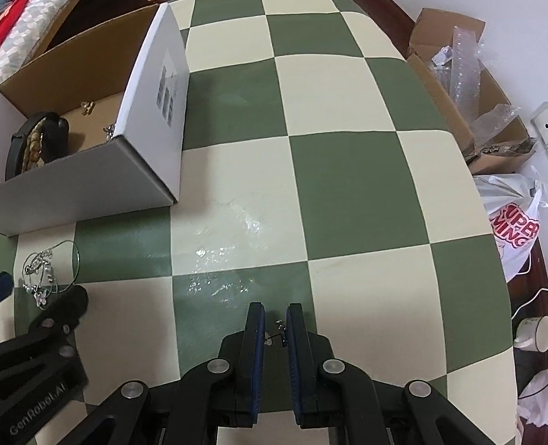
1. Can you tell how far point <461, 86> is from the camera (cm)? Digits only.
54.0
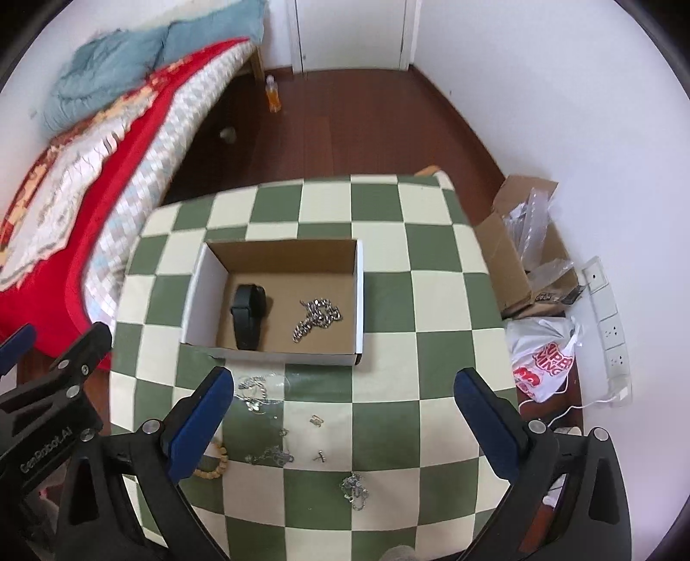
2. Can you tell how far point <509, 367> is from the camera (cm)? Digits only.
27.4
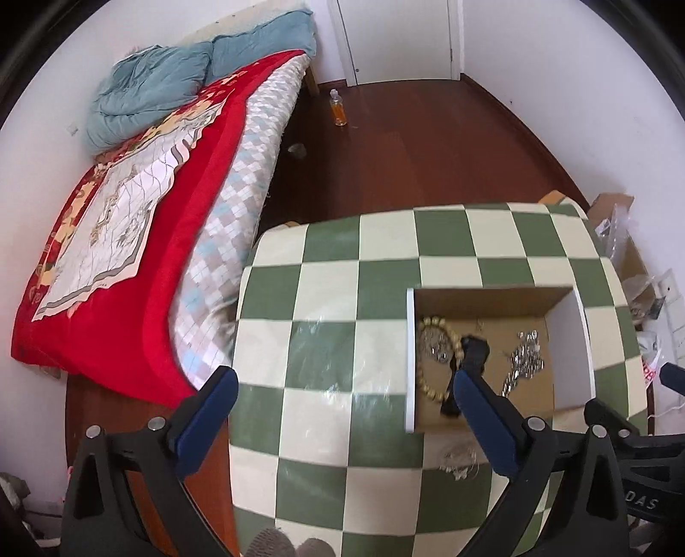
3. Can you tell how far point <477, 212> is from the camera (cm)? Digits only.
31.8
